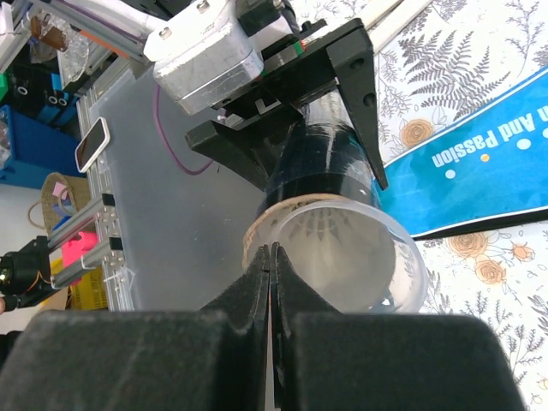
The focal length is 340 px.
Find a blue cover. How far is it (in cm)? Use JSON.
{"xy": [478, 171], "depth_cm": 37.8}
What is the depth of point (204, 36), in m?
0.130
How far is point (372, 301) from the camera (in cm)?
17.0
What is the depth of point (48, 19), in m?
0.842
